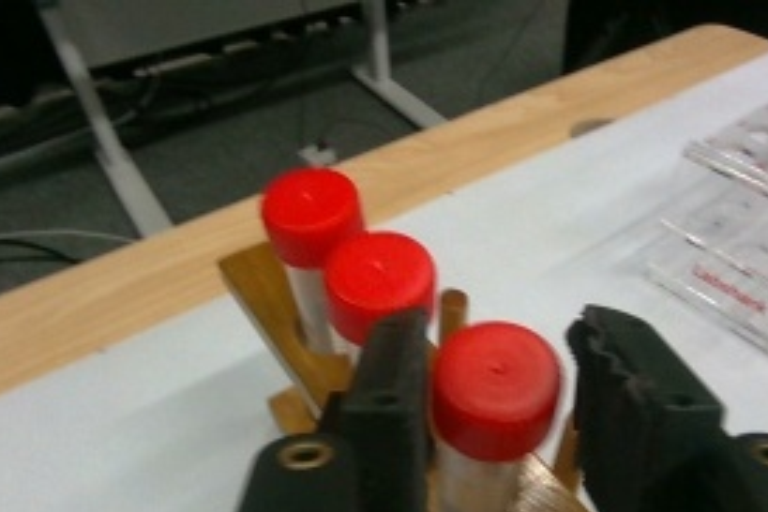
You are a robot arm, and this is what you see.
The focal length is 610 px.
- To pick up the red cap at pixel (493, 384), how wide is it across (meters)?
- Approx. 0.017 metres.
